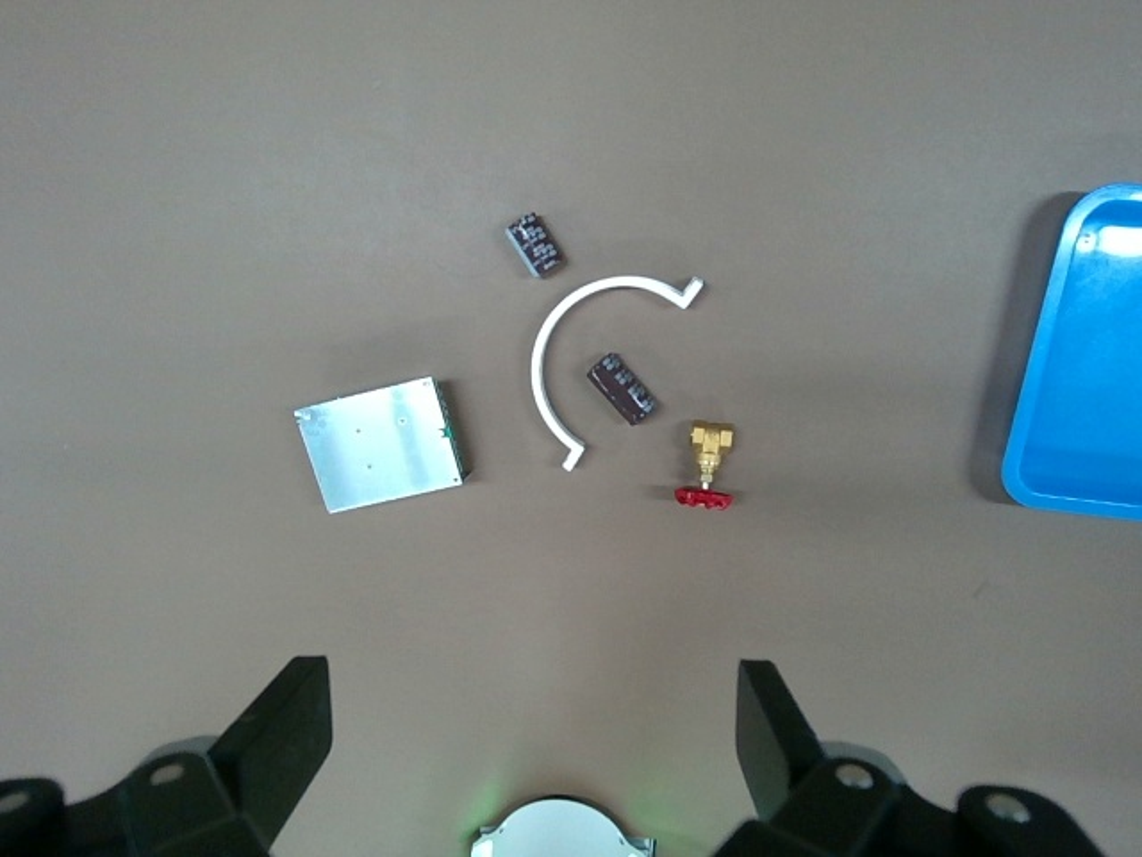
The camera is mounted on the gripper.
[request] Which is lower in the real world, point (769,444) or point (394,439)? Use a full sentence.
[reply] The one that's lower is point (769,444).
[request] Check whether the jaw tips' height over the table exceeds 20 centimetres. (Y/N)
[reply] Y
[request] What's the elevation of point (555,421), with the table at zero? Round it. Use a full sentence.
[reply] Point (555,421) is 2 centimetres above the table.
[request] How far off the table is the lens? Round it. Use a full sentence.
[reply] The lens's height over the table is 61 centimetres.
